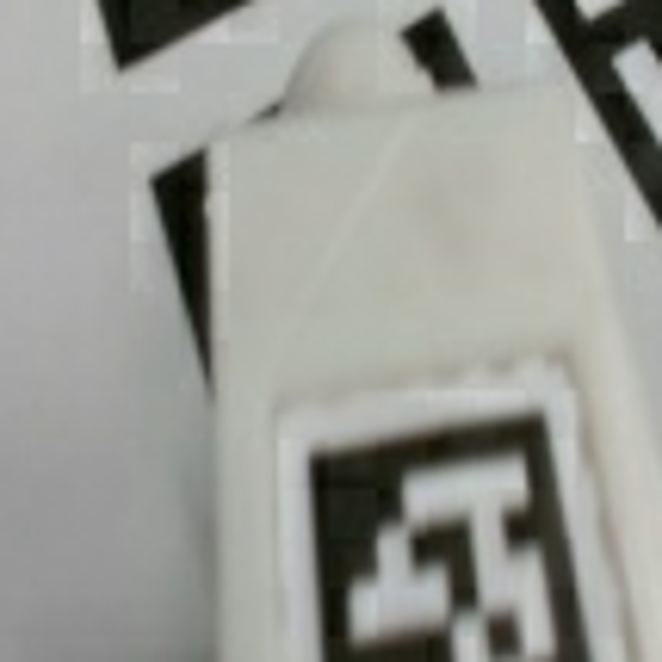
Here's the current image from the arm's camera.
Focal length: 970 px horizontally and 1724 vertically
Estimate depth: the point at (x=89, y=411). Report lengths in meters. It's 0.125 m away.
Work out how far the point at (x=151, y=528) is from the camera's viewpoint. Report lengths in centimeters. 11.8 cm or so.
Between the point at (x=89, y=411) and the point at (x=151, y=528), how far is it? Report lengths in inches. Just about 0.5 in.
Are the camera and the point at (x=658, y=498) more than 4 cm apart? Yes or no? yes
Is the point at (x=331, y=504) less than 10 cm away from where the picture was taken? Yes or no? yes
